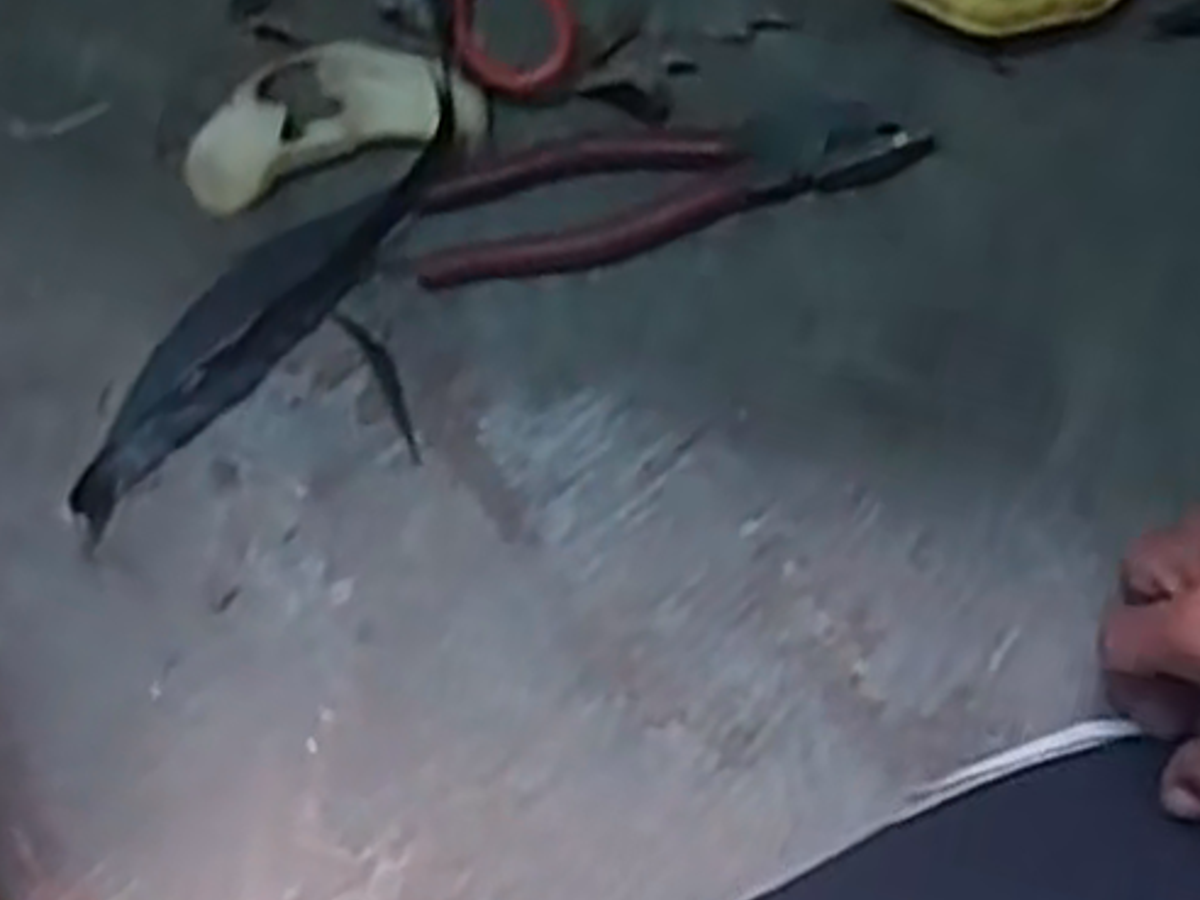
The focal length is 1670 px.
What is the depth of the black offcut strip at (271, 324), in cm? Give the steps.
Edge pixels: (70, 495), (453, 124)
True size ≈ 19.9 cm
Apparent size = √((453 - 70)² + (495 - 124)²) = 533 px
Distance = focal length × true size / apparent size = 1670 × 19.9 / 533 = 62.4 cm
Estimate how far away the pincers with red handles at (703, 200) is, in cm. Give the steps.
Edge pixels: (423, 286), (931, 136)
True size ≈ 20.1 cm
Apparent size = √((931 - 423)² + (286 - 136)²) = 530 px
Distance = focal length × true size / apparent size = 1670 × 20.1 / 530 = 63.3 cm
